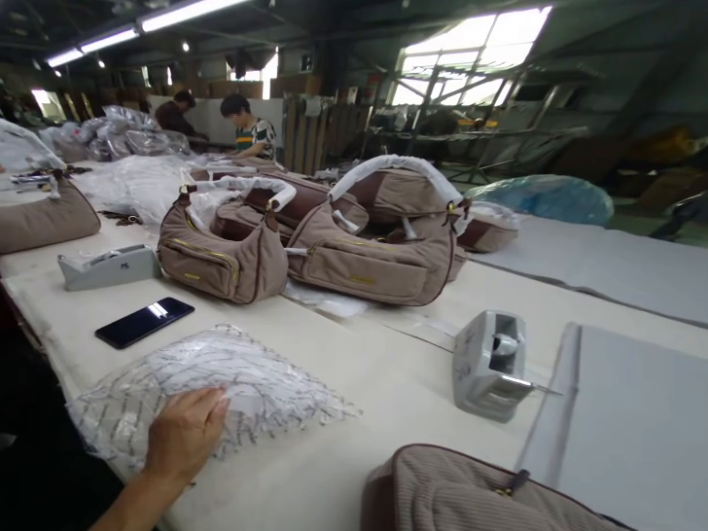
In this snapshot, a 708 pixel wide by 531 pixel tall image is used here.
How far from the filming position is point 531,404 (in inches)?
20.80

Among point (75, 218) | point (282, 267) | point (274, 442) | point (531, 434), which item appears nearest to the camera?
point (274, 442)

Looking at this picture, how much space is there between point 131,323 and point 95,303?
5.20 inches

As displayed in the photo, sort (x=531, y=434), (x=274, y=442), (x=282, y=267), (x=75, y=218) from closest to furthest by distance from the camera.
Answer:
(x=274, y=442) < (x=531, y=434) < (x=282, y=267) < (x=75, y=218)

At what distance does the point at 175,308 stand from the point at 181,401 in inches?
12.78

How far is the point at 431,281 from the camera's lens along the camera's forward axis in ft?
2.16

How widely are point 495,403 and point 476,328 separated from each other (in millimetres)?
168

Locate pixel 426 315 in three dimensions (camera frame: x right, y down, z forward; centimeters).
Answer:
(14.9, 14.5, 70.6)

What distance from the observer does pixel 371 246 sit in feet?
2.05

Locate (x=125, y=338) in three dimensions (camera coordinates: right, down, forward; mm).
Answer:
(-410, 173, 452)

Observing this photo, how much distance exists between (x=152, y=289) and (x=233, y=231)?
264 millimetres

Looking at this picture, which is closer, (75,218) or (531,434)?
(531,434)

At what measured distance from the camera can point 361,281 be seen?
2.046ft

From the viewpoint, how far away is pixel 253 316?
59.0 cm

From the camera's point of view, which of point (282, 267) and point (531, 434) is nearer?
point (531, 434)

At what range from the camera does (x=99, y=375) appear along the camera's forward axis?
1.227 ft

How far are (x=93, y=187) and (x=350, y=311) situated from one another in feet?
3.96

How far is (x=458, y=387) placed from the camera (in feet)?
1.64

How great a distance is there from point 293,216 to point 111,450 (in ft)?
2.05

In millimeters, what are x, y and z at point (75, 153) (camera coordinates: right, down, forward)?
(-2052, -1141, 1957)

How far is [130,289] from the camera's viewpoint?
0.60m

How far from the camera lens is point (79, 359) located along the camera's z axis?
1.297 ft
